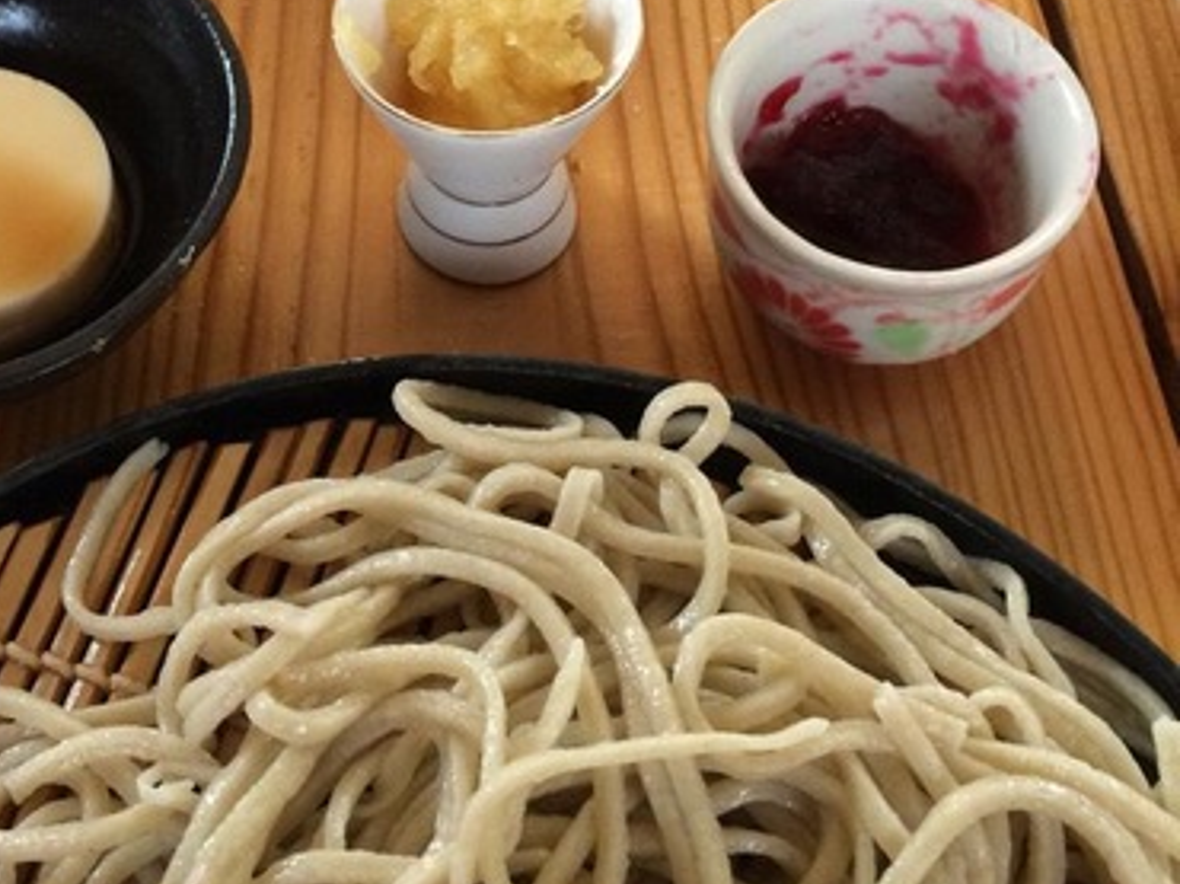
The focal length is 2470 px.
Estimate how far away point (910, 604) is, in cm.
42.1
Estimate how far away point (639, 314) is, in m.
0.498
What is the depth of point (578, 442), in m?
0.436
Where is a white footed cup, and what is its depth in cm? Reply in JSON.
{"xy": [479, 167], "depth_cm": 46.7}
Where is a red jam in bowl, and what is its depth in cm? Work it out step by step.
Position in the image: (872, 189)
Endpoints: (751, 142), (1003, 247)
Apparent span = √((1003 − 751)² + (247 − 142)²) = 273 px
Actual span ≈ 5.2 cm
Distance = focal length × actual span ÷ apparent span = 2470 × 5.2 ÷ 273 = 47.0 cm
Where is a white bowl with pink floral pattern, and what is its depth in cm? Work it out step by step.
Position in the image: (939, 113)
Endpoints: (738, 288), (1044, 39)
Apparent span = √((1044 − 738)² + (288 − 39)²) = 395 px
Actual span ≈ 7.5 cm
Distance = focal length × actual span ÷ apparent span = 2470 × 7.5 ÷ 395 = 46.9 cm
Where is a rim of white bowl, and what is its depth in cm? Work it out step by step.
Position in the image: (872, 269)
Endpoints: (709, 103), (1082, 212)
Apparent span = √((1082 − 709)² + (212 − 103)²) = 389 px
Actual span ≈ 7.0 cm
Distance = focal length × actual span ÷ apparent span = 2470 × 7.0 ÷ 389 = 44.4 cm
